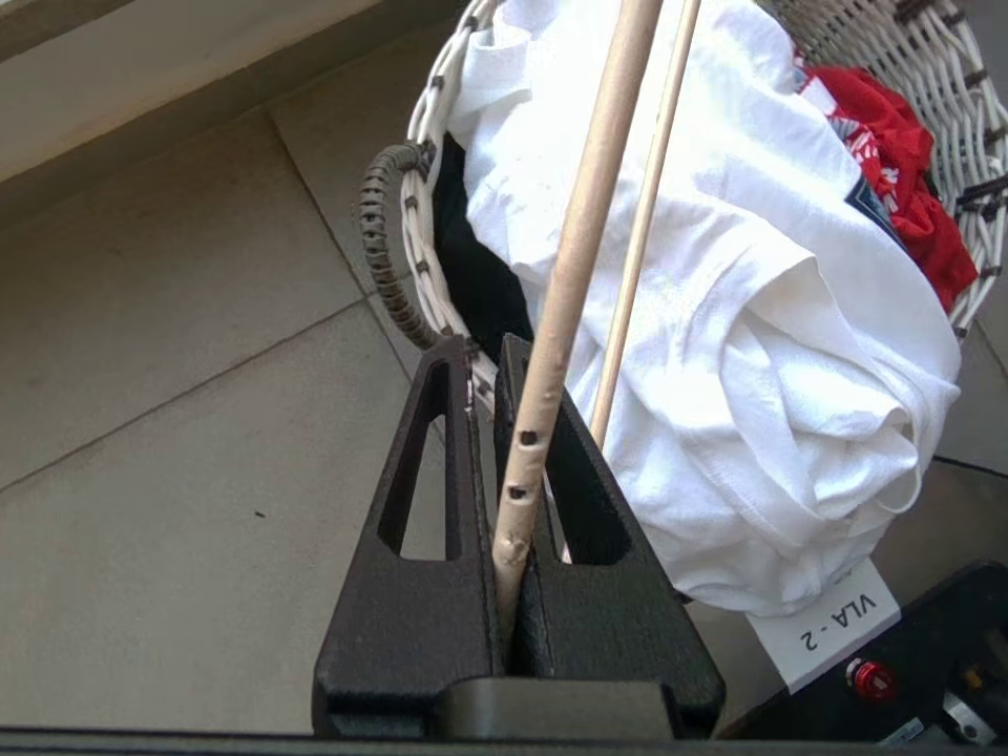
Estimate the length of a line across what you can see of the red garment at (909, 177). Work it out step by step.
Physical size ≈ 16.0 cm
Endpoints: (847, 68), (970, 283)
Size in pixels = √((970 − 847)² + (283 − 68)²) = 248 px
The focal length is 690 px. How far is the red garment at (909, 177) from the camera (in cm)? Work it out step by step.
Depth = focal length × physical size ÷ size in pixels = 690 × 16.0 ÷ 248 = 44.5 cm
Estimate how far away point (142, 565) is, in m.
0.739
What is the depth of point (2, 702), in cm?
72.6
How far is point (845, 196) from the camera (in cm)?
38.0
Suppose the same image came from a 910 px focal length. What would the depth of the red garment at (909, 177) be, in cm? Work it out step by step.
Depth = focal length × physical size ÷ size in pixels = 910 × 16.0 ÷ 248 = 58.7 cm
